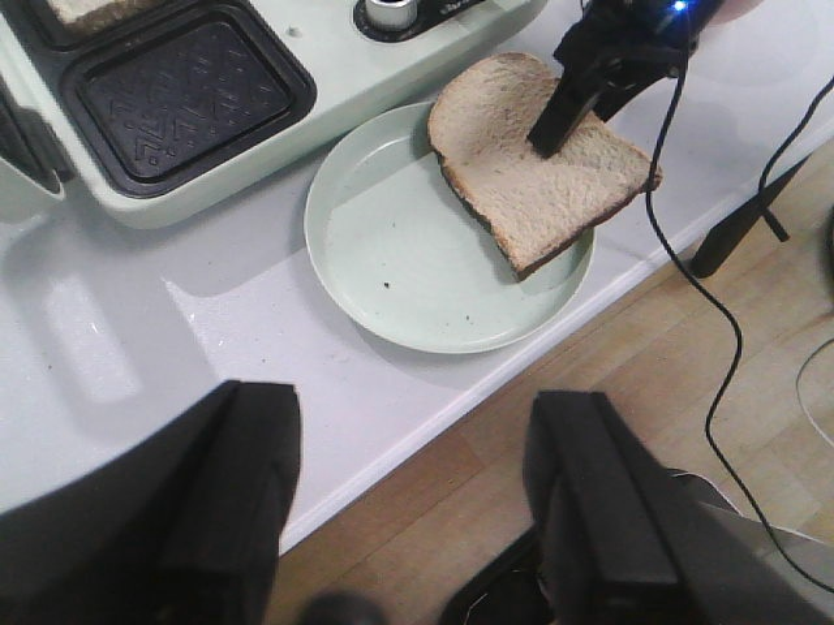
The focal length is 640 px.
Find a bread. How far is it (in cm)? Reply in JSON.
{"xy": [537, 202], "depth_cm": 41.0}
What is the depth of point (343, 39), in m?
0.42
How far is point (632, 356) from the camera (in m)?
1.24
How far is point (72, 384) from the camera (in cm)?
38.7
